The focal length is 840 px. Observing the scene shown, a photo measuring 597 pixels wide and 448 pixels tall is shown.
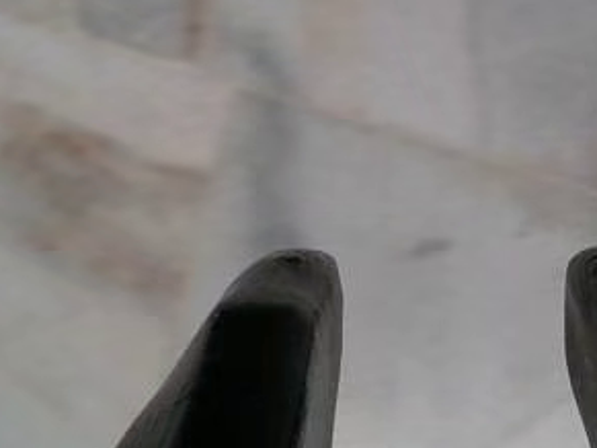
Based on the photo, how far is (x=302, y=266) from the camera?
0.306ft

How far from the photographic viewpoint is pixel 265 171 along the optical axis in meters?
0.664

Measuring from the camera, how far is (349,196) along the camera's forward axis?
0.647 m

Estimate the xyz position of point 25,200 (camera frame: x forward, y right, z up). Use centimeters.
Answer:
(74.2, -23.2, 2.0)

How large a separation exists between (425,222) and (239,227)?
0.150 m

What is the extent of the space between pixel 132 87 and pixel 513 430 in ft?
1.336

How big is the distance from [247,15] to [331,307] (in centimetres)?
59.3

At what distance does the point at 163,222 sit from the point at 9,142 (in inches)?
6.30

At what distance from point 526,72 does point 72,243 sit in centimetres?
40.1

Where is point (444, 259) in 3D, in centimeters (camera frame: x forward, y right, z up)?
(63.2, 11.2, -2.8)

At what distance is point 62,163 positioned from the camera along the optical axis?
72.2 centimetres

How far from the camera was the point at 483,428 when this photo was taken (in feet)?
2.079

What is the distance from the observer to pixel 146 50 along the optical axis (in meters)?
0.682

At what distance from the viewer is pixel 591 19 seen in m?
0.581

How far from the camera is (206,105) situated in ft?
2.205

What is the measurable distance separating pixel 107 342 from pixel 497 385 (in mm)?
330

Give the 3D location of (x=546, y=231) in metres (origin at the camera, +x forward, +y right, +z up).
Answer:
(0.608, 0.186, -0.006)

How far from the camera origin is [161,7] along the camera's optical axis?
675 millimetres
